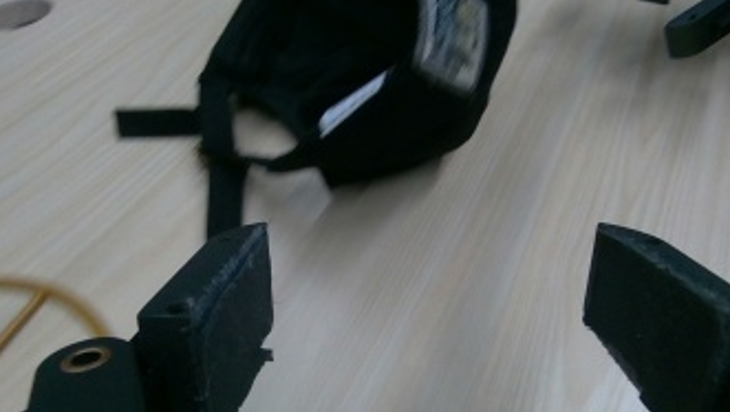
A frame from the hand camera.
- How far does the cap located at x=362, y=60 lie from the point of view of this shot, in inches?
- The depth is 12.0 in.
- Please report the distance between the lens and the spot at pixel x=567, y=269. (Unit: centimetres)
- 20.7 cm.
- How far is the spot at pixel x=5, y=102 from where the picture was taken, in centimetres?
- Depth: 30.8 cm.
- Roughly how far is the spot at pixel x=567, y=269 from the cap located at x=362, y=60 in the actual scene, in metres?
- About 0.179 m.
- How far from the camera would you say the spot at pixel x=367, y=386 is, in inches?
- I'd estimate 7.1 in.
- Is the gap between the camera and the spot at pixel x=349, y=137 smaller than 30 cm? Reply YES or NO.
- YES
